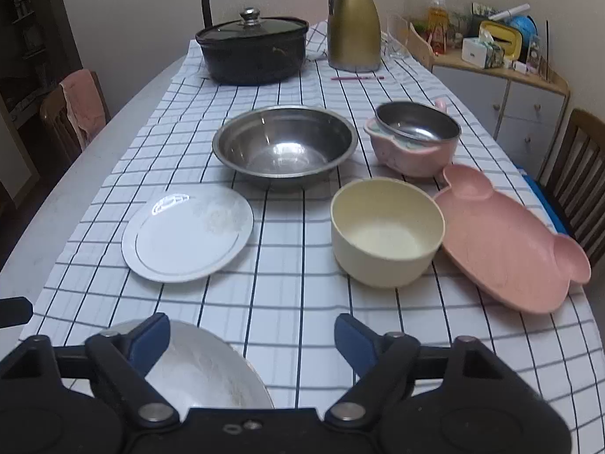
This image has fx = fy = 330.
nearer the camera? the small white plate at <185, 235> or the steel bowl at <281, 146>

The small white plate

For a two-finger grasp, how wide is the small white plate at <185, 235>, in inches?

About 6.1 in

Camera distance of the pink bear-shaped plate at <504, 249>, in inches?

About 11.6 in

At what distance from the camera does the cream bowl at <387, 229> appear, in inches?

About 13.2 in

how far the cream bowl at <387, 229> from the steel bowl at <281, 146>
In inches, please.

About 8.5 in

